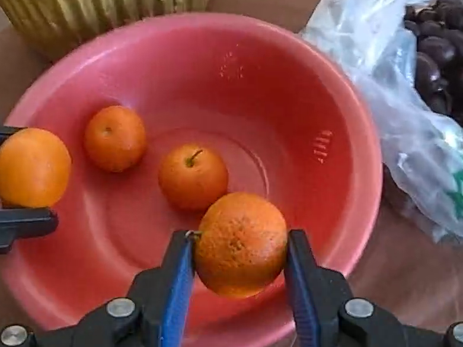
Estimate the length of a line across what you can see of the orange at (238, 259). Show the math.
Actual span ≈ 3.5 cm
Opposite edges: (231, 297), (251, 194)
Span in pixels = √((251 − 231)² + (297 − 194)²) = 105 px
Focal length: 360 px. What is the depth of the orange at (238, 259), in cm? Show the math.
Distance = focal length × actual span ÷ span in pixels = 360 × 3.5 ÷ 105 = 12.0 cm
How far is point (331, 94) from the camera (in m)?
0.176
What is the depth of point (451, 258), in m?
0.174
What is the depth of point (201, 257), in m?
0.112
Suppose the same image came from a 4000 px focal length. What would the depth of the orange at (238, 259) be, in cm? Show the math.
Distance = focal length × actual span ÷ span in pixels = 4000 × 3.5 ÷ 105 = 133.3 cm
